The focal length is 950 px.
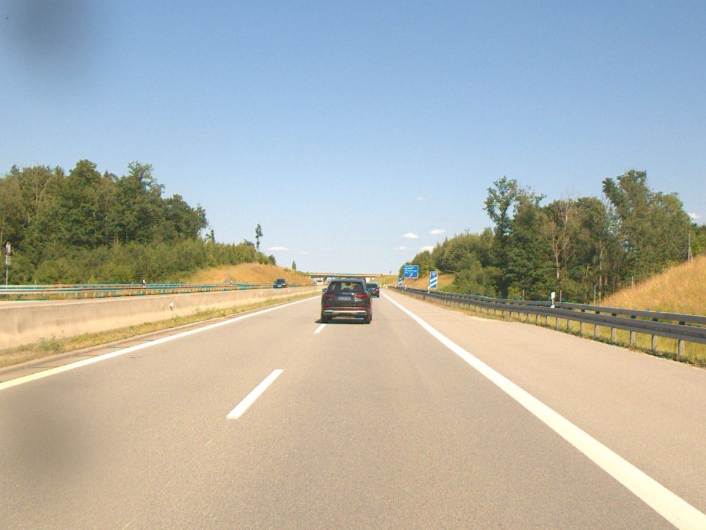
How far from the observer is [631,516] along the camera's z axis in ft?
20.5

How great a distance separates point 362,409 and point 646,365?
8842mm

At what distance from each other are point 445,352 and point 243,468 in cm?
1386

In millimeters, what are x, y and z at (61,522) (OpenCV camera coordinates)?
(-1857, 1563, 6118)

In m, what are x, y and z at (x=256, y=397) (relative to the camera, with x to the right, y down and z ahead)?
(-1.28, 1.68, 12.68)

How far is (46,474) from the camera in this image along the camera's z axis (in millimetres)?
7546

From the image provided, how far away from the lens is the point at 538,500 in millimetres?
6770

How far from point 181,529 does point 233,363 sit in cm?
1196

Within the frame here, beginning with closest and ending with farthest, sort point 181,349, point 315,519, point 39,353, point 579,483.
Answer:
1. point 315,519
2. point 579,483
3. point 39,353
4. point 181,349

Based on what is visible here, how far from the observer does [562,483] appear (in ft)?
24.1

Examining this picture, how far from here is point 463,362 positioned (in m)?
18.6

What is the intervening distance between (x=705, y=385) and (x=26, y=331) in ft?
43.1

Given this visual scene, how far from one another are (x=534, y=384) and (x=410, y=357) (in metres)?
5.46

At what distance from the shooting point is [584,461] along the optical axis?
8.18 m

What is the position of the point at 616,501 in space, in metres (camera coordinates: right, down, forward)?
(1.92, 1.64, 6.82)

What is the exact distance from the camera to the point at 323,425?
33.5ft

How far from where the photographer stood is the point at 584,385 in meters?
14.5

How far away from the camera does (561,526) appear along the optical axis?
19.8 ft

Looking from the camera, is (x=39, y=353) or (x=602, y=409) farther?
(x=39, y=353)

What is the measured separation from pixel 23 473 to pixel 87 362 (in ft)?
33.9

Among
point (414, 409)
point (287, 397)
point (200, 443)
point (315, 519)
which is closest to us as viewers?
point (315, 519)

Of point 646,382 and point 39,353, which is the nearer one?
point 646,382

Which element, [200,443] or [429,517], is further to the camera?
[200,443]
